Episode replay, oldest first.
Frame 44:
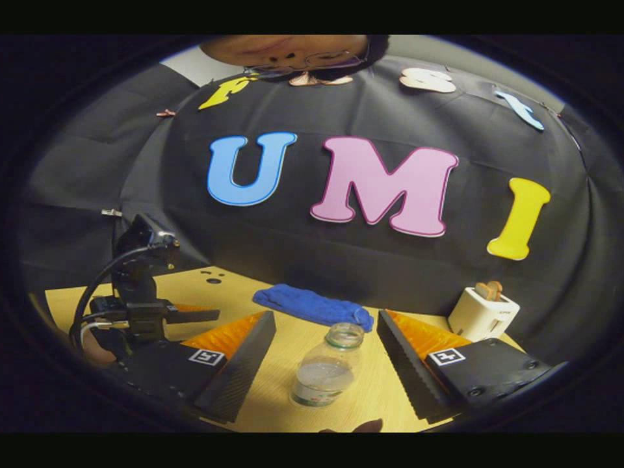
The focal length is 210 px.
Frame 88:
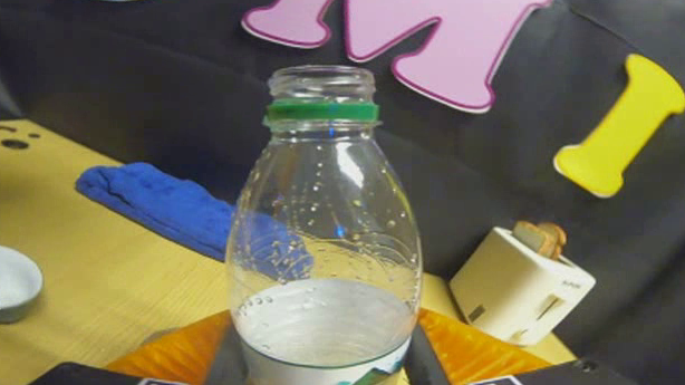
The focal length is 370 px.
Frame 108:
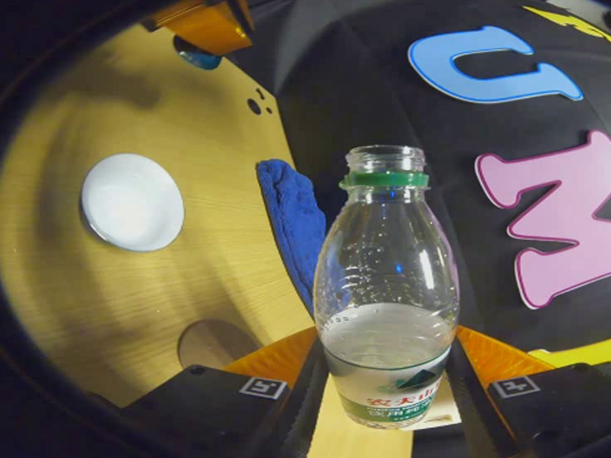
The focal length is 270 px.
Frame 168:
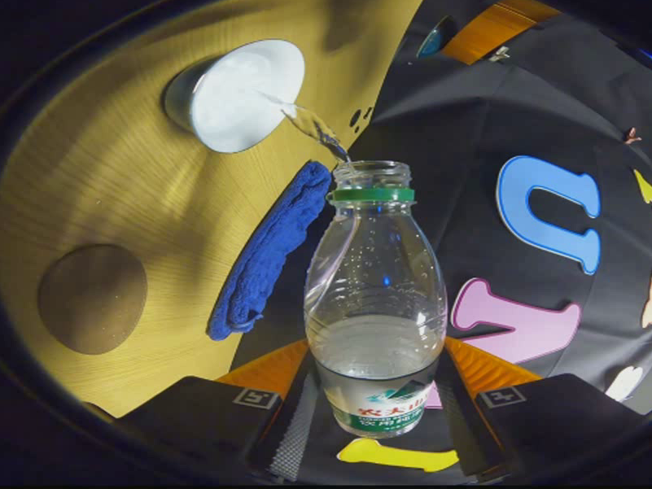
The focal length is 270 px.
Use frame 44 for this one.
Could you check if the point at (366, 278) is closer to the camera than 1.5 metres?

yep

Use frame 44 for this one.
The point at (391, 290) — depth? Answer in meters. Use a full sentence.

Relative to the camera, the point at (391, 290) sits at a depth of 0.642 metres.

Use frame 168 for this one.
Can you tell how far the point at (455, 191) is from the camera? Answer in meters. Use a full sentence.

The point at (455, 191) appears at a camera distance of 0.517 metres.

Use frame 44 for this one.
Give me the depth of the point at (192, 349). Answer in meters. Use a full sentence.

From where the picture was taken, the point at (192, 349) is about 0.079 metres away.

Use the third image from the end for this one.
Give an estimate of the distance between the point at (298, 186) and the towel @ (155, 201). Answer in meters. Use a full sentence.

A straight line from the point at (298, 186) to the towel @ (155, 201) would be 0.458 metres long.

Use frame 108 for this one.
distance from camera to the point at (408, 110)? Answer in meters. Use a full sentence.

The point at (408, 110) has a depth from the camera of 0.466 metres.

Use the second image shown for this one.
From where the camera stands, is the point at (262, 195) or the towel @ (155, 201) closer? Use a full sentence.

Comparing the point at (262, 195) and the towel @ (155, 201), the smaller distance from the camera belongs to the point at (262, 195).

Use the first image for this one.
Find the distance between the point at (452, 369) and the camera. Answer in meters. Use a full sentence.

Measured from the camera, the point at (452, 369) is 0.056 metres away.

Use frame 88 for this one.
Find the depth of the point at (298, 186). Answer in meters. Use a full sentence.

Relative to the camera, the point at (298, 186) sits at a depth of 0.101 metres.

